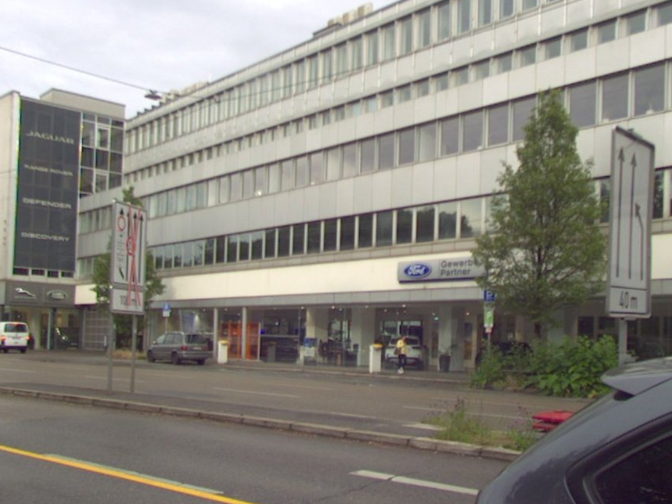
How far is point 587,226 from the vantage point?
24.8 m

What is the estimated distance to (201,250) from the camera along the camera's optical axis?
5057 centimetres

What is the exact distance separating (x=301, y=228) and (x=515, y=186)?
63.5 ft

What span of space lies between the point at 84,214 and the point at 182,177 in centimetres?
1512

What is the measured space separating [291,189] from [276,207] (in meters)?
1.30

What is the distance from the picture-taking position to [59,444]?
935 cm

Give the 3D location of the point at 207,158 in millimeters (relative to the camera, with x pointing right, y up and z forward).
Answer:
(-9100, 6370, 55492)

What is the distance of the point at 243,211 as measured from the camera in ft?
145

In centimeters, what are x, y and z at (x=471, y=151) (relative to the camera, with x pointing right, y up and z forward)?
(639, 458, 3754)

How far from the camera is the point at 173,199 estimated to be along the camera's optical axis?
167 feet

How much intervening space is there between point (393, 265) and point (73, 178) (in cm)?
3627

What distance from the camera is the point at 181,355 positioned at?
41065 mm

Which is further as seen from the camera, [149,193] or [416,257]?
[149,193]

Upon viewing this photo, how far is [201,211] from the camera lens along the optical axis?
158ft

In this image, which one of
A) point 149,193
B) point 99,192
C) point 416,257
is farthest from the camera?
point 99,192

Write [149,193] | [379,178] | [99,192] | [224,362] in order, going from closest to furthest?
[379,178], [224,362], [149,193], [99,192]

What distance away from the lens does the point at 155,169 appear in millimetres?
61121

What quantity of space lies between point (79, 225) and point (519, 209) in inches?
1781

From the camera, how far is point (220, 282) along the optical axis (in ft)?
149

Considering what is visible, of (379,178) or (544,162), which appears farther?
(379,178)

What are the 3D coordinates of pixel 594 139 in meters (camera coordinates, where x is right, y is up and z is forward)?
(9.07, 3.79, 27.99)

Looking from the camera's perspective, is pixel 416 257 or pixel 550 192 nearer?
pixel 550 192

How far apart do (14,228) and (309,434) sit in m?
54.1
